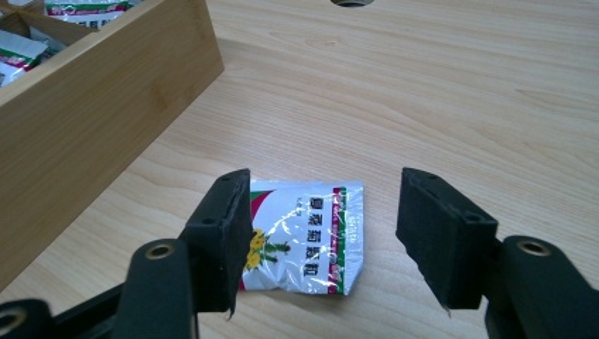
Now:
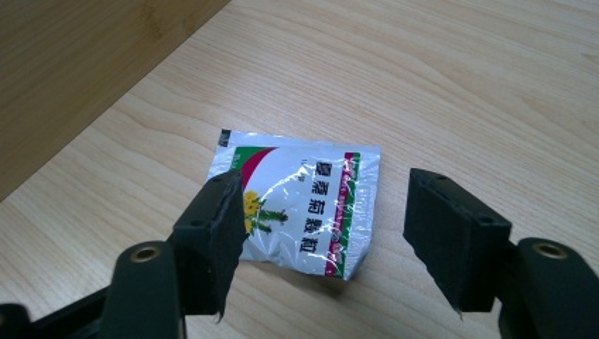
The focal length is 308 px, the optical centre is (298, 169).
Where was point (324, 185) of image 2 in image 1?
[318, 217]
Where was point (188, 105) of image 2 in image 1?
[193, 162]
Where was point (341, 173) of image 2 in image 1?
[331, 205]
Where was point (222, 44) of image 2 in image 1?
[218, 108]
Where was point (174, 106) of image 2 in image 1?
[181, 164]
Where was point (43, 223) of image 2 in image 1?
[70, 279]
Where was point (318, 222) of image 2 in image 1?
[317, 249]
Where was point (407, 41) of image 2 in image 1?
[374, 92]
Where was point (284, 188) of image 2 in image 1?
[285, 224]
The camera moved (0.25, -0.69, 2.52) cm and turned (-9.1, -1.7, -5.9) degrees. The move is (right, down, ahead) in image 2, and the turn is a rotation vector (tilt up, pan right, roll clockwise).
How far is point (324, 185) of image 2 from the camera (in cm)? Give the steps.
Same point in image 1: (318, 217)
Lens distortion: small
Corrected for the turn = (318, 217) rotated by (9.1, 1.7, 5.9) degrees = (324, 170)
Parallax in y = 170 - 185 = -15 px
Pixels from centre = 170 - 169 = 1 px
Depth = (focal length * move down - pixels from centre * move ahead) / parallax = (308 * (-0.69) - 1 * 2.52) / (-15) = (-212.52 - 2.52) / (-15) = -215.04 / (-15) = 14.3 cm
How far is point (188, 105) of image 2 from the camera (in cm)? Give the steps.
Same point in image 1: (193, 162)
Lens distortion: small
Corrected for the turn = (193, 162) rotated by (9.1, 1.7, 5.9) degrees = (205, 102)
Parallax in x = 205 - 188 = 17 px
Pixels from centre = 205 - 298 = -93 px
Depth = (focal length * move right - pixels from centre * move ahead) / parallax = (308 * 0.25 - (-93) * 2.52) / 17 = (77 - (-234.36)) / 17 = 311.36 / 17 = 18.3 cm
